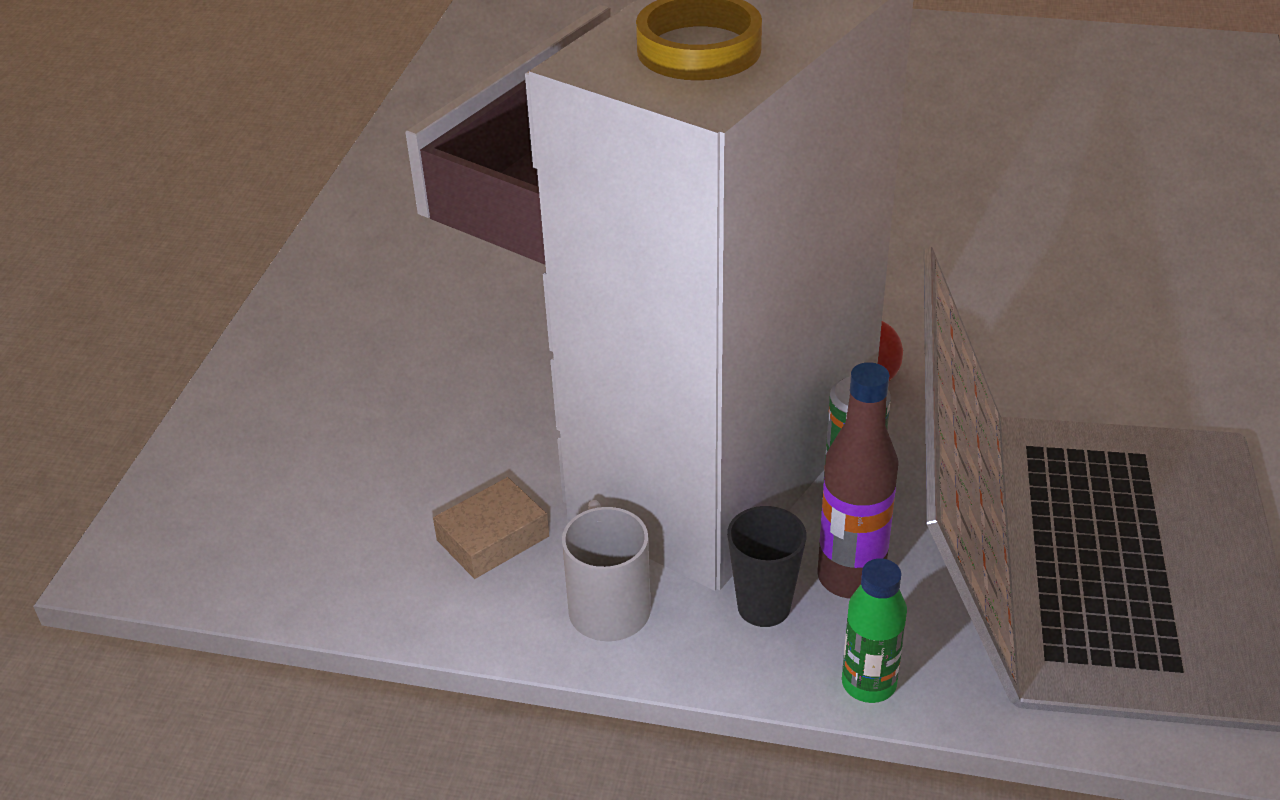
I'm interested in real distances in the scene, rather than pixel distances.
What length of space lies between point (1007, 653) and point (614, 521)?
34.2 centimetres

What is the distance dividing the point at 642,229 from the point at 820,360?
0.275 metres

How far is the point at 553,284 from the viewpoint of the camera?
3.920ft

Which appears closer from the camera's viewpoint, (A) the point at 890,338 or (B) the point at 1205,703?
(B) the point at 1205,703

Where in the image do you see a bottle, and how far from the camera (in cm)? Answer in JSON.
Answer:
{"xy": [874, 633], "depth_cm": 114.9}

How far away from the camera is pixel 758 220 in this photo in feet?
3.592

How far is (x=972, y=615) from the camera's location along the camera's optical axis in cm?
113.1

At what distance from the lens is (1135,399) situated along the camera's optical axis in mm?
1479

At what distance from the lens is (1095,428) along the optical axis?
1431 millimetres

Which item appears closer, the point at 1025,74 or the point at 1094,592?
the point at 1094,592

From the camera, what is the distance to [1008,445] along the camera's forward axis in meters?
1.416

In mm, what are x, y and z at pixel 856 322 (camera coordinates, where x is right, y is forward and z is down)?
(197, 1344, -71)

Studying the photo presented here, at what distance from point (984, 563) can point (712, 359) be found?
282 millimetres

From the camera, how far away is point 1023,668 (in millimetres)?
1212

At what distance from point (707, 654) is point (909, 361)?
44.4 centimetres

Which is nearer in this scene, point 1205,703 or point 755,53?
point 755,53

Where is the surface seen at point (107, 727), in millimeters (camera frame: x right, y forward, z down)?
(-714, 1974, 439)

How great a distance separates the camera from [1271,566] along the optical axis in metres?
1.289
